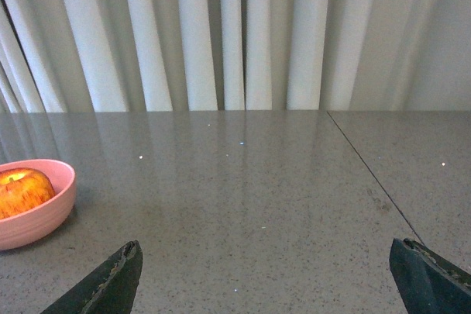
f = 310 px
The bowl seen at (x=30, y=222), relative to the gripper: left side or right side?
Left.
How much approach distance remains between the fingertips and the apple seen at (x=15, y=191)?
18.5 centimetres.
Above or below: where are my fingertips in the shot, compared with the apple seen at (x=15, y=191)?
Below.
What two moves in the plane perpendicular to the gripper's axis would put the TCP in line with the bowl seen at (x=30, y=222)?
Left: 19.7 centimetres / down: 11.0 centimetres.
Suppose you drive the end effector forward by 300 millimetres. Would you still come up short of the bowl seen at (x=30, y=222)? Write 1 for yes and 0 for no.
0
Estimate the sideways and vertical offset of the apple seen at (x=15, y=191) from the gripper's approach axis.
Left: 22.9 centimetres / down: 9.8 centimetres.
